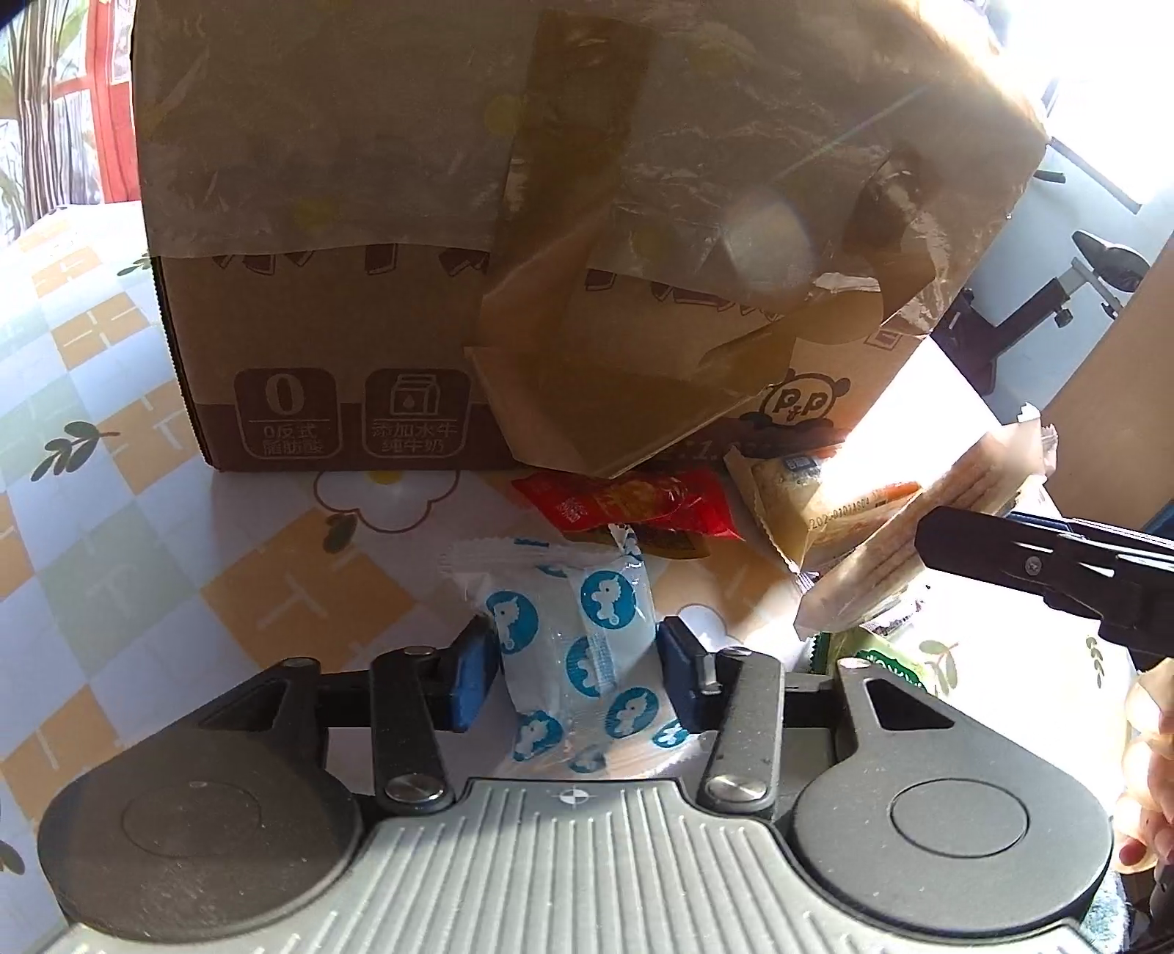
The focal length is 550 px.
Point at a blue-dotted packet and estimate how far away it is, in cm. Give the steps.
Location: (572, 617)
Opposite edges: (504, 671), (654, 632)
Apparent size = √((654 - 504)² + (671 - 632)²) = 155 px
Real size ≈ 4.0 cm
Depth = focal length × real size / apparent size = 550 × 4.0 / 155 = 14.2 cm
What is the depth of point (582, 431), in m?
0.14
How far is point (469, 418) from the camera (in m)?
0.19
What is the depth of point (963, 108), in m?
0.11
